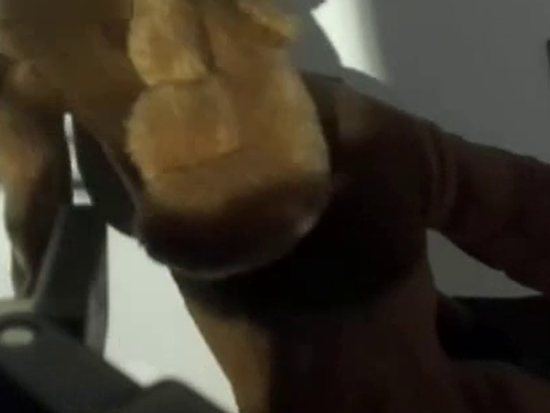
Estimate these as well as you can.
Query: the depth at the toy located at (238, 154)?
A. 5.8 centimetres B. 17.3 centimetres C. 10.0 centimetres
Result: B
Query: What is the depth separation between the spot at (118, 163) and the spot at (467, 54), the farther of the two?
A. 7.0 centimetres B. 29.2 centimetres C. 14.3 centimetres
Result: A
Query: How far does the spot at (335, 34) lie from the point of view of this shot?
A. 24.9 centimetres B. 15.8 centimetres C. 39.3 centimetres
Result: A
Query: Which is at less depth: the spot at (35, 320) or the spot at (470, 404)?
A. the spot at (470, 404) B. the spot at (35, 320)
Result: B
Query: I want to know how far the spot at (451, 34) is from the camera.
A. 24.7 centimetres B. 47.4 centimetres C. 91.2 centimetres
Result: A
